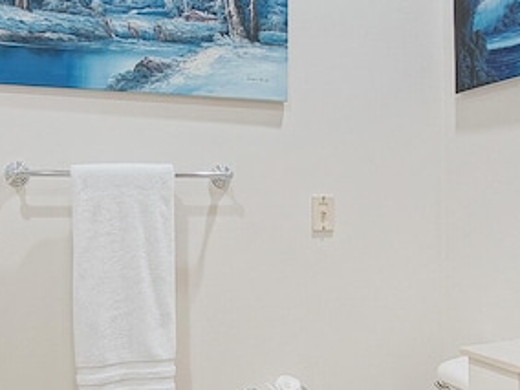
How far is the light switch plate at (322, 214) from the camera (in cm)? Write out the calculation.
Endpoints: (322, 194), (322, 235)
Actual size ≈ 13.5 cm
Apparent size = 235 − 194 = 41 px
Focal length ≈ 600 px
Distance from the camera = focal length × actual size ÷ apparent size = 600 × 13.5 ÷ 41 = 197.6 cm
